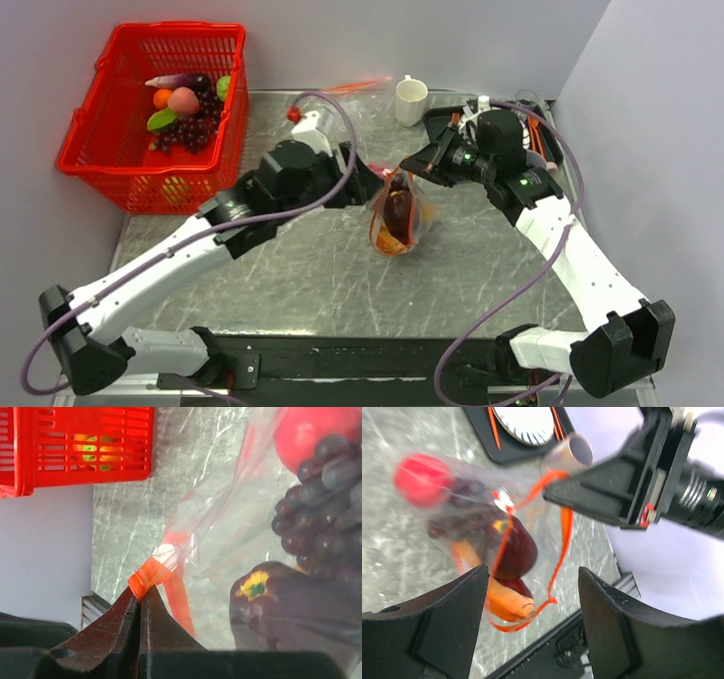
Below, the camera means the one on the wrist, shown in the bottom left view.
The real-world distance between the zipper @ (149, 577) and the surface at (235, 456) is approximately 35.4 cm.
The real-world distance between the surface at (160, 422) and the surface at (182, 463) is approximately 9.6 cm.
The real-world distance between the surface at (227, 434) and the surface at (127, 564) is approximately 34.4 cm.
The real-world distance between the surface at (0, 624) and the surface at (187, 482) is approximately 38.3 cm.
